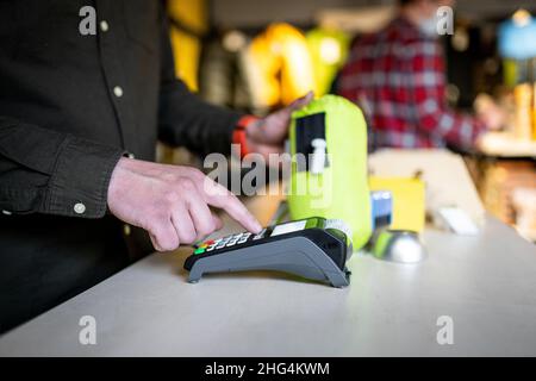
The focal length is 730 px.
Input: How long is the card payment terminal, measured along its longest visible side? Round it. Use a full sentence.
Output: The estimate for the length of the card payment terminal is 18 centimetres.
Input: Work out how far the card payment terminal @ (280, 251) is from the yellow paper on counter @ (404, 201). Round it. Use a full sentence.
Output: Between the card payment terminal @ (280, 251) and the yellow paper on counter @ (404, 201), the distance is 29 centimetres.
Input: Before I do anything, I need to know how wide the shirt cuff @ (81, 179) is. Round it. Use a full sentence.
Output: Side to side, the width of the shirt cuff @ (81, 179) is about 6 centimetres.
